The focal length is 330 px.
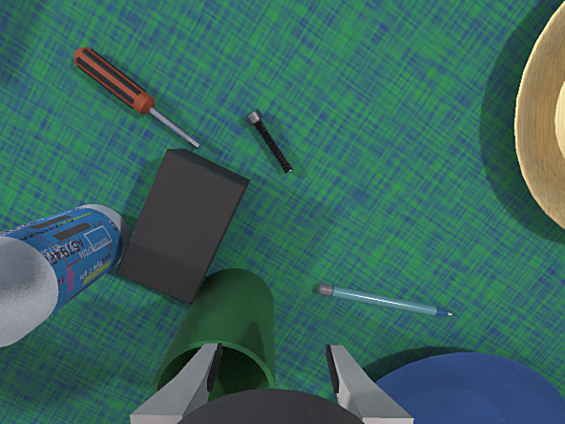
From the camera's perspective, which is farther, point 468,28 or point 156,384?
point 468,28

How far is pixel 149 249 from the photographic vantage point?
0.219m

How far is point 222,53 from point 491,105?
0.209 metres

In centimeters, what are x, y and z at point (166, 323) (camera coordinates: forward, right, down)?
(28.0, -10.0, 9.6)

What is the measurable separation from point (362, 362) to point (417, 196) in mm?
156

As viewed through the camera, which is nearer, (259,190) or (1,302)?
(1,302)

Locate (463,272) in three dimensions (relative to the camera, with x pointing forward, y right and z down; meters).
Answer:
(0.281, 0.156, 0.052)

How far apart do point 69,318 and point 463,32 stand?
1.270 feet

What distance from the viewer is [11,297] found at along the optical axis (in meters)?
0.148

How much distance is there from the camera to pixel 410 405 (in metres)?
0.301

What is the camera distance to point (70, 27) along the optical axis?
0.762 feet

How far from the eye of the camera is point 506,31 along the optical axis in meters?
0.244

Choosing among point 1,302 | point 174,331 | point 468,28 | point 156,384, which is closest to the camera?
point 1,302

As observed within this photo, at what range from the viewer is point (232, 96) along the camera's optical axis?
0.246 meters

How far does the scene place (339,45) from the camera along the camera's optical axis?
0.242 m

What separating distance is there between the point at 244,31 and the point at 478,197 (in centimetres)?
22.5

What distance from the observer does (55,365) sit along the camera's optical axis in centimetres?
28.4
